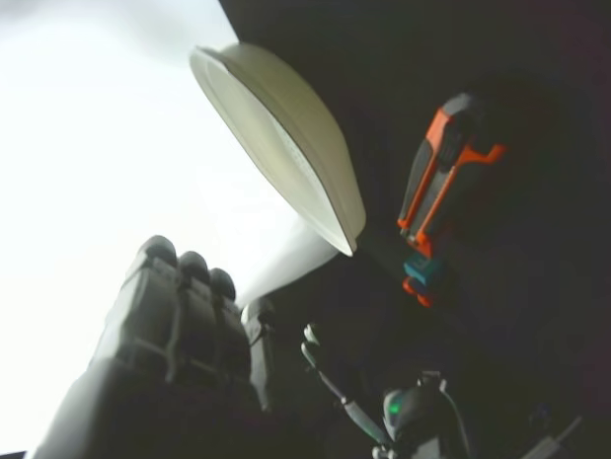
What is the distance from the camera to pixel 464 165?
0.13 m

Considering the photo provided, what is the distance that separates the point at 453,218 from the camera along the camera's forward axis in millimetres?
176

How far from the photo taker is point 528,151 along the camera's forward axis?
12.5 centimetres

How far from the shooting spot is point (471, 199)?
157mm

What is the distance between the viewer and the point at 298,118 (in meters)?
0.21

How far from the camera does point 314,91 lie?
0.23 m

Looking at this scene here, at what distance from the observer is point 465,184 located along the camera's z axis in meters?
0.14

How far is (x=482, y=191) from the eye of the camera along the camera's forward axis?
0.15 meters

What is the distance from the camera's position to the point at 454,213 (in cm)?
16.9
